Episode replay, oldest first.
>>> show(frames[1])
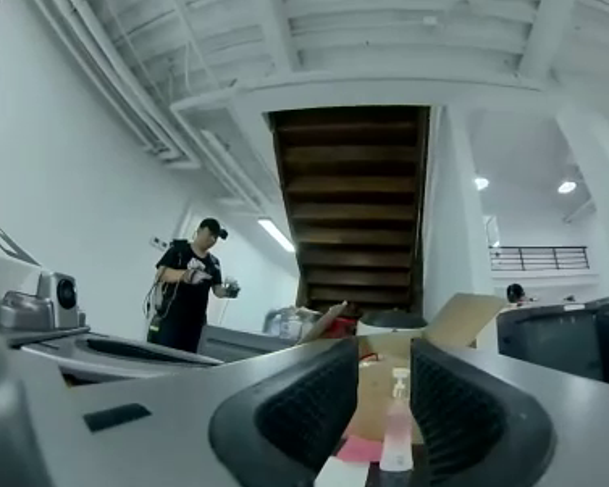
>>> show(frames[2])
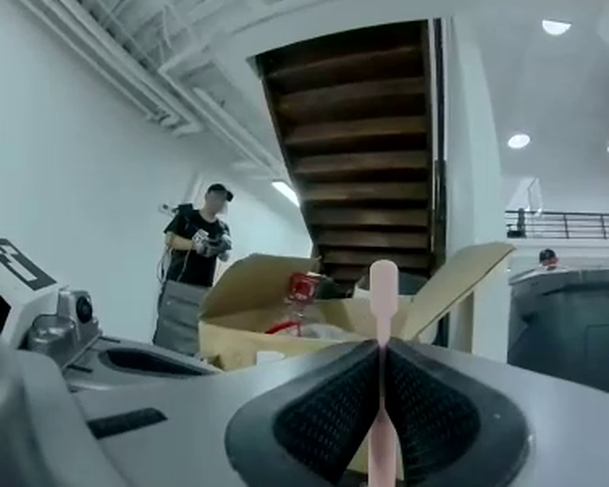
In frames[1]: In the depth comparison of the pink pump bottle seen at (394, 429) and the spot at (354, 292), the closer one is the pink pump bottle seen at (394, 429).
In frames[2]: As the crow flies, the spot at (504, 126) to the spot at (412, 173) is 4.21 metres.
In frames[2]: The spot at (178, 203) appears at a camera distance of 2.72 metres.
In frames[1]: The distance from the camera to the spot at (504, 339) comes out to 0.88 metres.
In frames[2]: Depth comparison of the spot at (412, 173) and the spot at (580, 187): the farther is the spot at (580, 187).
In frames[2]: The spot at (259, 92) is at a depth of 1.82 metres.
